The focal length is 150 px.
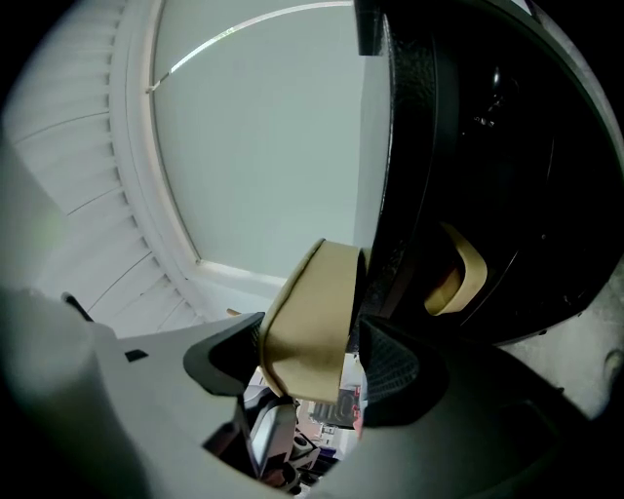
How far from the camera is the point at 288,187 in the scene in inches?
29.15

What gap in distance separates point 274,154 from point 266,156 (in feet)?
0.150

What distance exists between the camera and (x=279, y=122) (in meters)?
0.566

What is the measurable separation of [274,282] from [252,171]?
2.672 feet

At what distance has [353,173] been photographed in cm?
63.8

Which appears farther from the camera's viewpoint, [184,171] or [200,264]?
[200,264]

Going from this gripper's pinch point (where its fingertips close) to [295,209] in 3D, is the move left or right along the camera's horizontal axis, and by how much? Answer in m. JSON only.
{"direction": "left", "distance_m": 0.091}

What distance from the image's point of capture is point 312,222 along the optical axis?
2.697ft

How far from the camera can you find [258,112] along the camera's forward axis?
0.548 meters

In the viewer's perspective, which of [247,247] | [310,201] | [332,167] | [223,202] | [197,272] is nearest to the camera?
[332,167]

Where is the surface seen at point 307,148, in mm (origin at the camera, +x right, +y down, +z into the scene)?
(-28, -455, 617)

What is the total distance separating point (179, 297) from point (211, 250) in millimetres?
918

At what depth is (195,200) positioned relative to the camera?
36.57 inches

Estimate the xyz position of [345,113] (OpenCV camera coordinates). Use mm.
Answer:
(138, -571, 502)

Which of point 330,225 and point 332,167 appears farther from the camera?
point 330,225

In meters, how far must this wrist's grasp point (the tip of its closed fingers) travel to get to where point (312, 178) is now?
0.700

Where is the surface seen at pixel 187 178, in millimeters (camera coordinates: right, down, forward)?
(-925, -493, 833)

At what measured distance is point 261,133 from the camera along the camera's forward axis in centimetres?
60.5

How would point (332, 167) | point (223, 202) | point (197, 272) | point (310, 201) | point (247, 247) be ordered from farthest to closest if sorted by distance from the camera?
point (197, 272), point (247, 247), point (223, 202), point (310, 201), point (332, 167)

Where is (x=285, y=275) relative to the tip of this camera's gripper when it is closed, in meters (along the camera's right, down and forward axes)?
(-0.215, 0.177, 1.019)

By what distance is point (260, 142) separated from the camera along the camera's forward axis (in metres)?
0.633

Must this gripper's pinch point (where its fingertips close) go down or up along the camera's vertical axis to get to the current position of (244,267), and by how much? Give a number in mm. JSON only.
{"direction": "down", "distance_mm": 136}

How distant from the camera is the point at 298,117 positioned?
1.782ft

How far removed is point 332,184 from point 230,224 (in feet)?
2.506

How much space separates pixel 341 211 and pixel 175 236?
1480 millimetres

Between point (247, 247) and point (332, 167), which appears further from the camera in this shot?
point (247, 247)

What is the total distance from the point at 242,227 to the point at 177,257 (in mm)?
916
